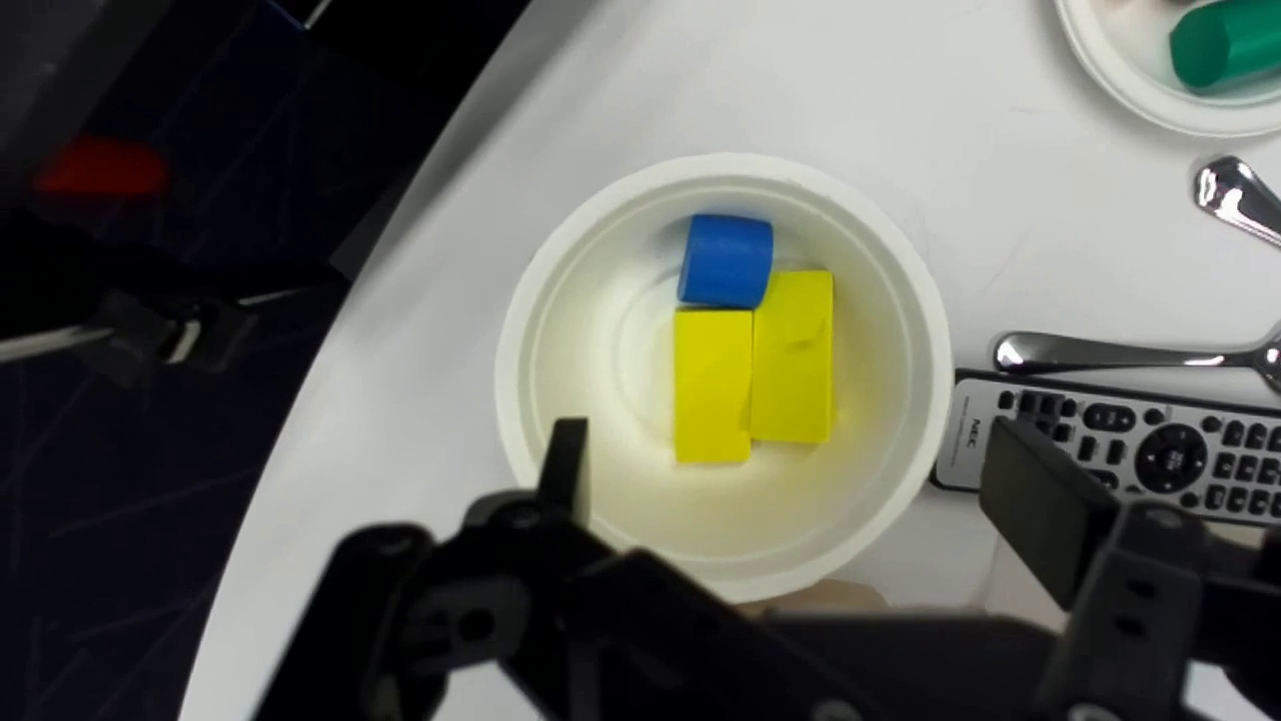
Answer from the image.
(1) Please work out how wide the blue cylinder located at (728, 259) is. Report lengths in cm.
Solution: About 3.1 cm, judging by the image.
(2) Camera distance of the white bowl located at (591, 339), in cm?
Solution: The white bowl located at (591, 339) sits about 29.1 cm away.
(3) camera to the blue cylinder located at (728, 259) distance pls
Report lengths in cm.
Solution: I'd estimate 26.4 cm.
